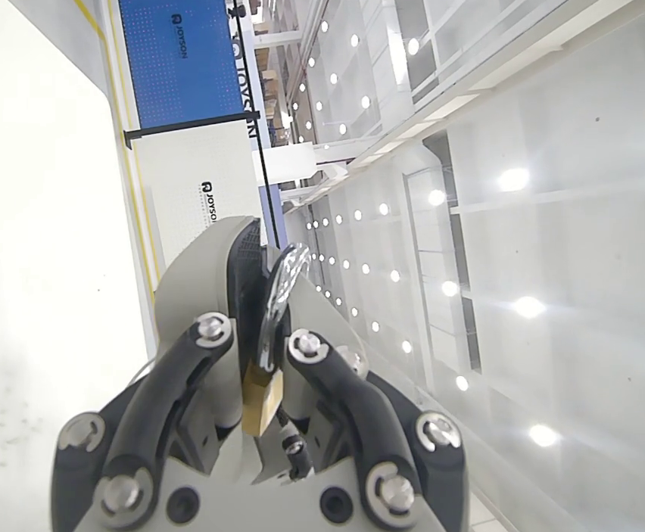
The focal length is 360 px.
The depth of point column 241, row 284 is 0.11m.
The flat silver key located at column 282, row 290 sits 0.11m from the camera.
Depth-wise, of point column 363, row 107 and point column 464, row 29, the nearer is point column 464, row 29.
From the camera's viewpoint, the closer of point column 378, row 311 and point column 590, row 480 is point column 590, row 480.
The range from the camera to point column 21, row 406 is 0.27m.
